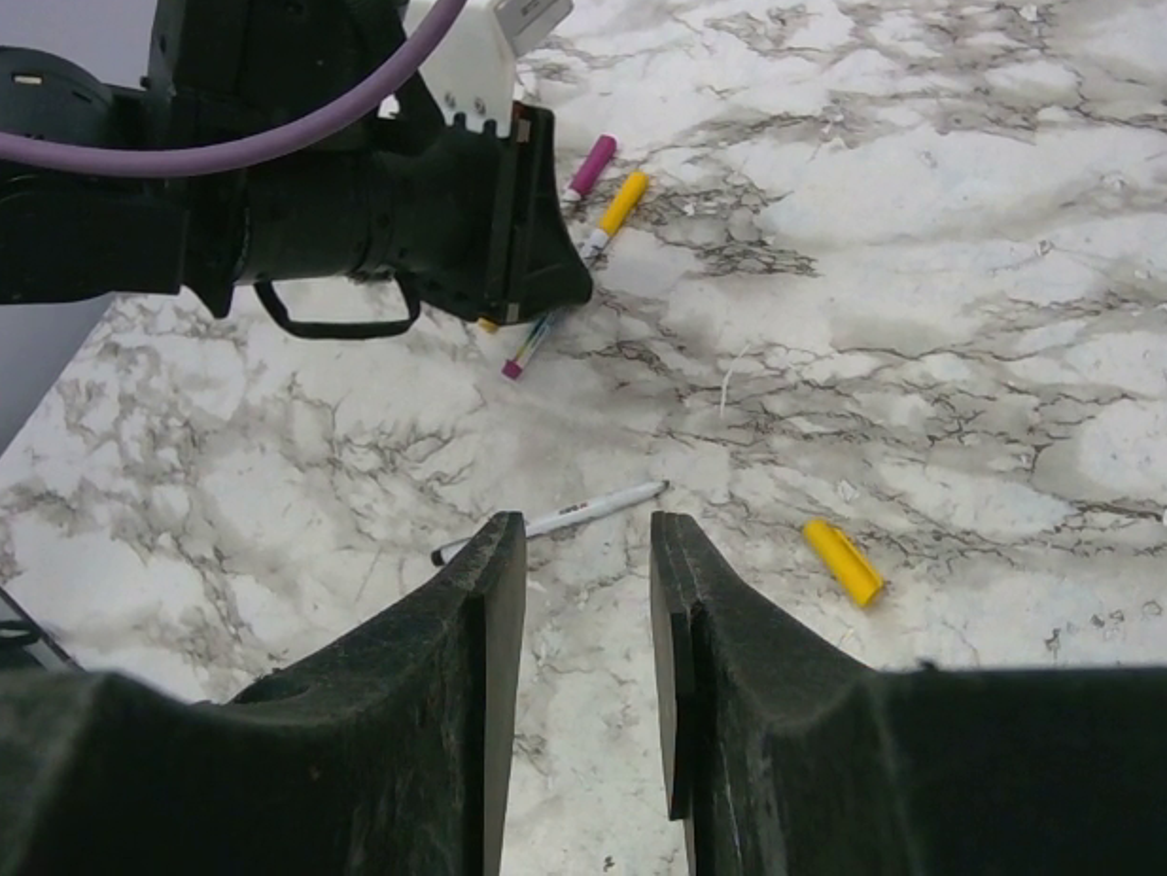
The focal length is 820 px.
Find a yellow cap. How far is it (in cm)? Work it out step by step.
Pixel: (853, 572)
Edges: (812, 522), (874, 596)
Size in pixels = √((874 − 812)² + (596 − 522)²) = 97 px
Physical size ≈ 3.9 cm
Depth = focal length × physical size ÷ size in pixels = 820 × 3.9 ÷ 97 = 33.0 cm
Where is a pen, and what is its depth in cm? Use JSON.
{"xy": [596, 508], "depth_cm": 40.1}
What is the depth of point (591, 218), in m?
0.489
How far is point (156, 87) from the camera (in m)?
0.268
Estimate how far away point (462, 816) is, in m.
0.084
